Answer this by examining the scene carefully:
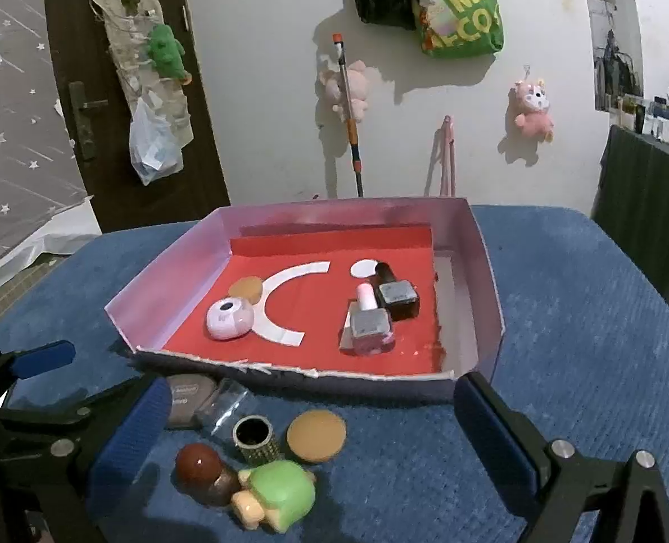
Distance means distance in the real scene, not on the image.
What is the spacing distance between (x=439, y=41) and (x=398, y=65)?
23.1 centimetres

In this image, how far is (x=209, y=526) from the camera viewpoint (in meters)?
0.161

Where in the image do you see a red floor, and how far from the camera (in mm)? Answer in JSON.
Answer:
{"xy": [408, 255], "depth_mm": 389}

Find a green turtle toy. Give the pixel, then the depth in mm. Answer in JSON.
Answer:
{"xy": [281, 498], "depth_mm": 154}

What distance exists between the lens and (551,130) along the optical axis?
1096 millimetres

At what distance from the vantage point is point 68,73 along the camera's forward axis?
0.671 metres

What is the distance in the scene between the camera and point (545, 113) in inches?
41.66

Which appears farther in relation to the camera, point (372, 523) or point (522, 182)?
point (522, 182)

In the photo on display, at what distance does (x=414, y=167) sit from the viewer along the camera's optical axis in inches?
55.35

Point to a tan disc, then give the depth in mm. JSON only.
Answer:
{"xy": [315, 436], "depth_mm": 199}

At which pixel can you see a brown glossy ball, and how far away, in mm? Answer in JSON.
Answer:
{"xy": [199, 471], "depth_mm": 152}

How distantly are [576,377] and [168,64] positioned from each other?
1.419 meters

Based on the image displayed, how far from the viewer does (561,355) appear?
238mm

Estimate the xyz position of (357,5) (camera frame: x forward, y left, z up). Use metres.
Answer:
(1.021, -0.108, 1.007)

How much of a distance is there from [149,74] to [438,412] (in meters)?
1.350

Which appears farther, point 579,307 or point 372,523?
point 579,307

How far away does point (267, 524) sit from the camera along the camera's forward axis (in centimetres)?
16.2

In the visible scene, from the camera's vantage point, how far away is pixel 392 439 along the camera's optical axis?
20.7cm

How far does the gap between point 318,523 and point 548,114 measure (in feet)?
5.011

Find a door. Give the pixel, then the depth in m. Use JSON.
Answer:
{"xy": [124, 55], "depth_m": 0.859}

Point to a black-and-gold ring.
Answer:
[256, 438]

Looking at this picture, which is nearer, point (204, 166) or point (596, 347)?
point (596, 347)

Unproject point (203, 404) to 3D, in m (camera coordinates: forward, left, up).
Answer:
(0.208, 0.088, -0.090)
